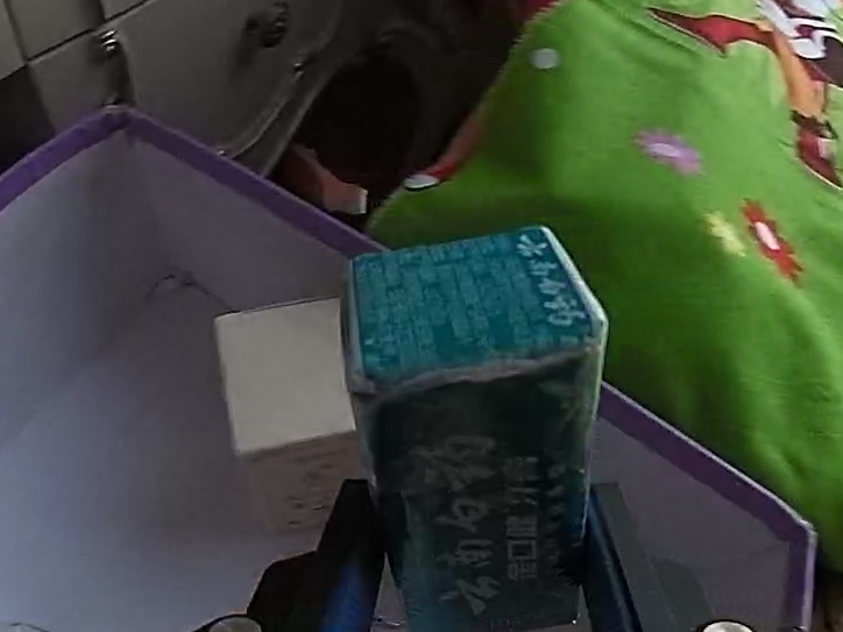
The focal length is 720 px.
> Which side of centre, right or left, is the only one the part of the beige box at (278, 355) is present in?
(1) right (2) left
2
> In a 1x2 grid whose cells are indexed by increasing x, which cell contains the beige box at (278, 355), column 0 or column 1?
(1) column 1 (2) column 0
2
